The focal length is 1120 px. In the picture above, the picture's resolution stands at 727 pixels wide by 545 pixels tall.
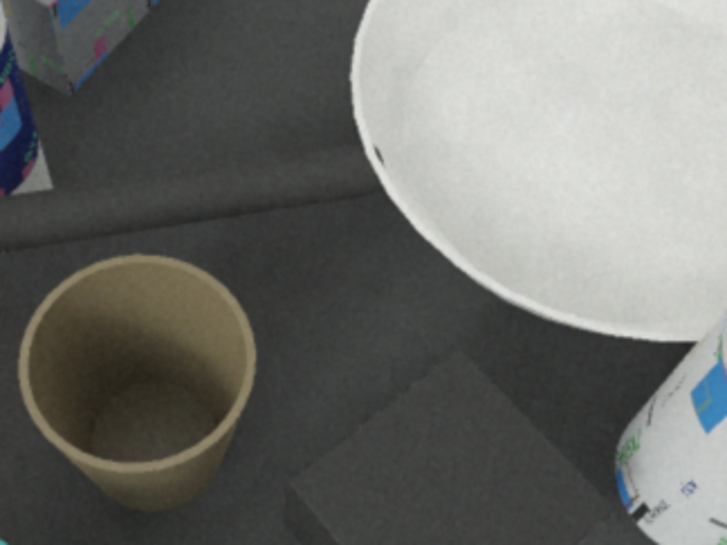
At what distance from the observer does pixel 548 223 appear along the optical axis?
511 mm

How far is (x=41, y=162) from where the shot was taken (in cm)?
47.0

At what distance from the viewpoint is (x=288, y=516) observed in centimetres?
42.4

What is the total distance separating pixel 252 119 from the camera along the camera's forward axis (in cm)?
52.8

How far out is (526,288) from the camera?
0.49m

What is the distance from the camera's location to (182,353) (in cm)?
43.5

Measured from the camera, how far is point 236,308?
38.6 centimetres
